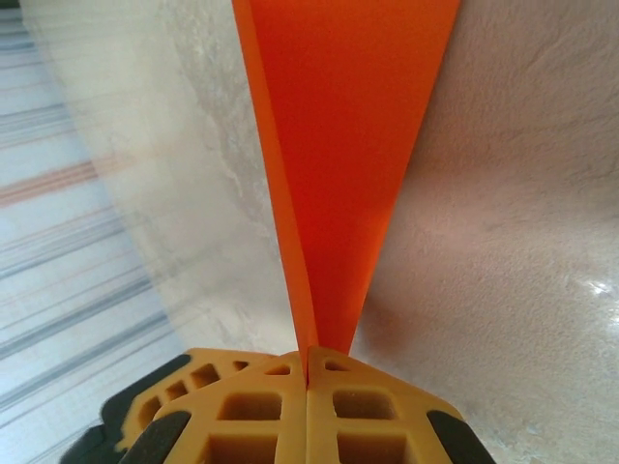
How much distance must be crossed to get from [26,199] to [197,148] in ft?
1.69

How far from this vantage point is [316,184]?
136 mm

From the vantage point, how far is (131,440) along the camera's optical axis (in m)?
0.14

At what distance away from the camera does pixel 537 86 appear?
8.4 cm

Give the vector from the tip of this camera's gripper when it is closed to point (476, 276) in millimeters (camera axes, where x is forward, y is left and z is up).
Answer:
(24, -52, 19)

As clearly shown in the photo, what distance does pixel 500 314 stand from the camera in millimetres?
116

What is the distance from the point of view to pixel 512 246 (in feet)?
0.34

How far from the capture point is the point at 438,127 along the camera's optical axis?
0.350 feet

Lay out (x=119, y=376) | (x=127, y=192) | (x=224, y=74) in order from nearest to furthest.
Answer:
(x=224, y=74) < (x=127, y=192) < (x=119, y=376)

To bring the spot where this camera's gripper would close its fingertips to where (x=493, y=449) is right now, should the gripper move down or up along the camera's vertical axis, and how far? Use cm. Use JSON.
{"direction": "down", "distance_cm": 5.0}

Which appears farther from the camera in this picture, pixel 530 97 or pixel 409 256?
pixel 409 256

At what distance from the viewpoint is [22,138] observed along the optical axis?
0.60 metres

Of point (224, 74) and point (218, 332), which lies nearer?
point (224, 74)

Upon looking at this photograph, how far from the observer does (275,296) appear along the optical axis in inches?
9.80

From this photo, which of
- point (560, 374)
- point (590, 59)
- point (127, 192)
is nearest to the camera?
point (590, 59)

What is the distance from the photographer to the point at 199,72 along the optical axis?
203mm

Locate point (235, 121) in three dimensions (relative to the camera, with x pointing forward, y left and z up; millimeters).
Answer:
(194, 37, 55)

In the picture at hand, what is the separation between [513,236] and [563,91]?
0.126ft

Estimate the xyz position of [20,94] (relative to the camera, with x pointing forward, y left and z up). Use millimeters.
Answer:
(600, 455, 215)

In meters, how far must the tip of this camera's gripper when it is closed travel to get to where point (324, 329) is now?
0.05

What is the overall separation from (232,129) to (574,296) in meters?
0.17

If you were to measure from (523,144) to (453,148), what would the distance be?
0.062 ft

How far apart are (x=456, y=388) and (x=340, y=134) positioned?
0.11 m

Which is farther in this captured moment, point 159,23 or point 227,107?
point 159,23

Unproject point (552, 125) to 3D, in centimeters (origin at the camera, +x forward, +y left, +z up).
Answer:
(8.4, -5.5, 2.3)

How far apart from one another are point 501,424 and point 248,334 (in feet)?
0.76

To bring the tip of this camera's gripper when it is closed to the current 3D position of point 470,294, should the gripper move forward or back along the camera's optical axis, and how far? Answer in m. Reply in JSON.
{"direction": "forward", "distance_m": 0.028}
